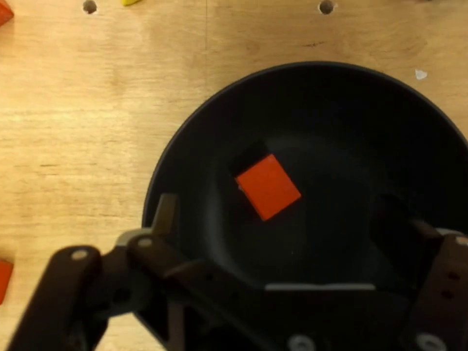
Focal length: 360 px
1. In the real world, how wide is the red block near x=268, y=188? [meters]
0.028m
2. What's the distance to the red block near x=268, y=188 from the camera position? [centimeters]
22.0cm
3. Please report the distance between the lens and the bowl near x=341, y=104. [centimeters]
20.0cm
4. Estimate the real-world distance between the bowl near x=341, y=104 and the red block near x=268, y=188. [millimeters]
64mm
